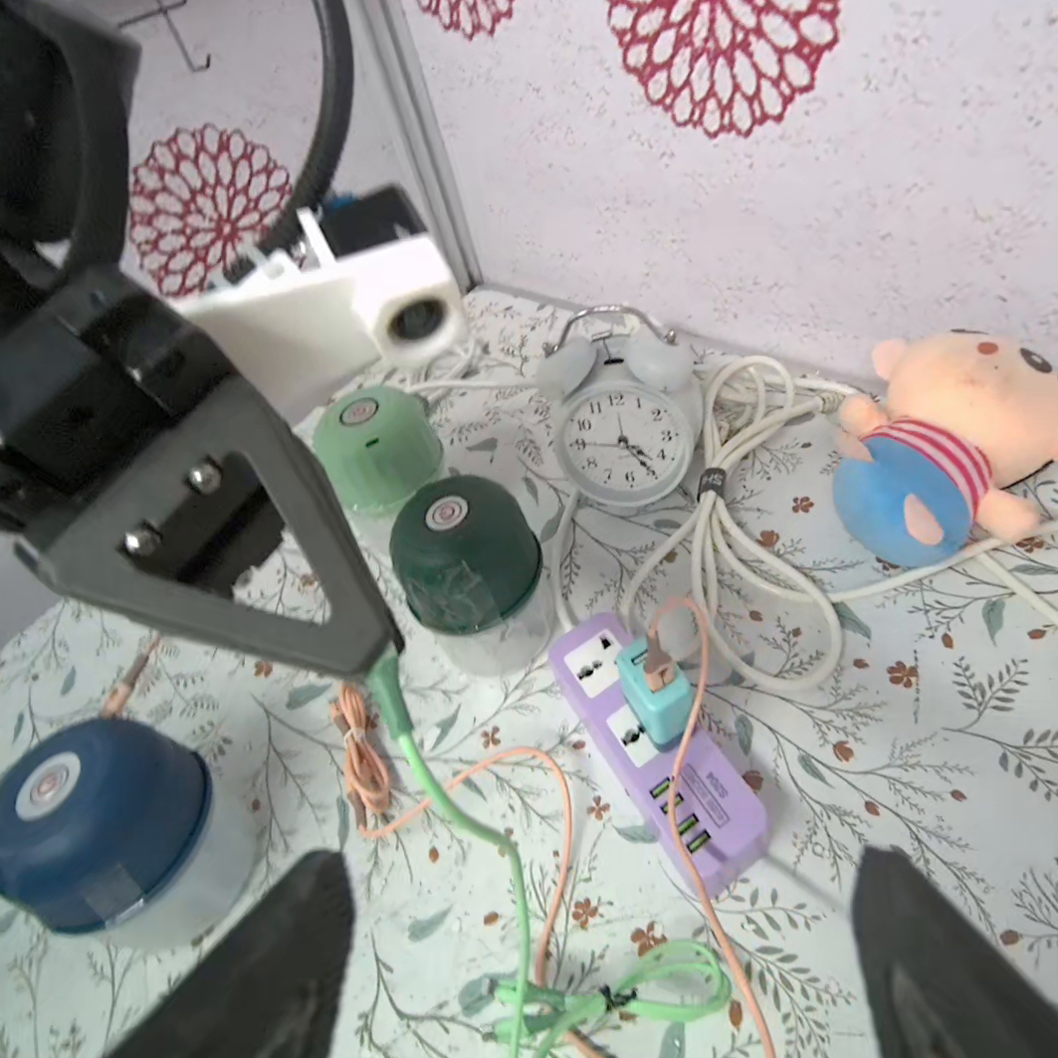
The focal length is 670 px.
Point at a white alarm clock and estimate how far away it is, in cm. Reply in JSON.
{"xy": [622, 434], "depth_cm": 48.9}
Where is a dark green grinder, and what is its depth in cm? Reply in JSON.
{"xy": [465, 548], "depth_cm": 38.1}
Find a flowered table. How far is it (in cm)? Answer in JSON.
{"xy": [948, 755], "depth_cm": 36.5}
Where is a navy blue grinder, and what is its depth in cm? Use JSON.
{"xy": [90, 827], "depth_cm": 30.8}
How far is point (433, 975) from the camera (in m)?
0.34
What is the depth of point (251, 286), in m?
0.19
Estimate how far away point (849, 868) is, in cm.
33.8
